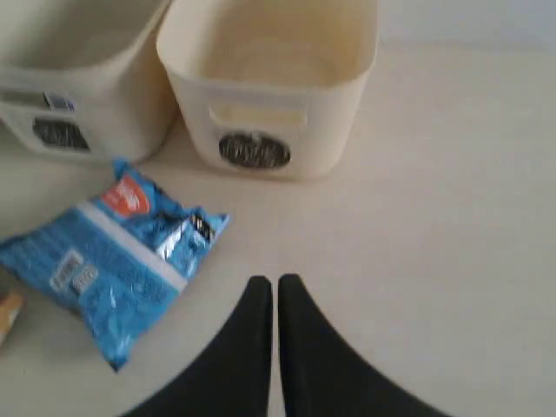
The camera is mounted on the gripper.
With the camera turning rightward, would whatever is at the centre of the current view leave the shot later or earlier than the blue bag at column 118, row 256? later
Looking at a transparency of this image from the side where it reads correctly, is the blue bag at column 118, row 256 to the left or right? left
